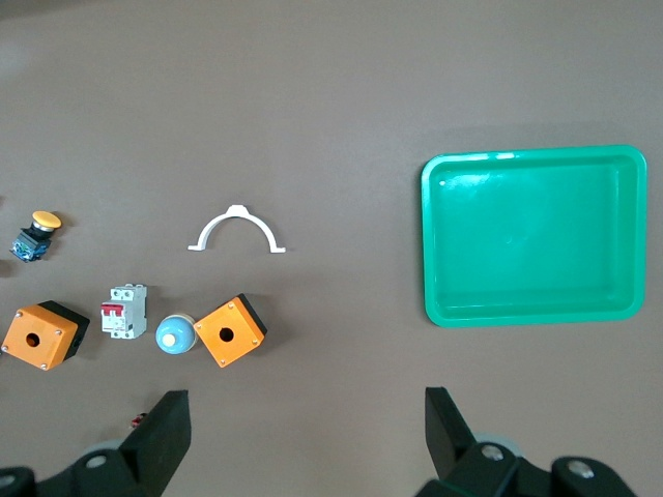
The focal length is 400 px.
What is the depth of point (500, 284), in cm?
63.6
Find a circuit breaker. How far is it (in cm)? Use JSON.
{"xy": [122, 313], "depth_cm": 58.8}
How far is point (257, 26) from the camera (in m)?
0.610
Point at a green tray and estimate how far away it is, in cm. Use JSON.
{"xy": [535, 232], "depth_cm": 62.7}
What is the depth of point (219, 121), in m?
0.625
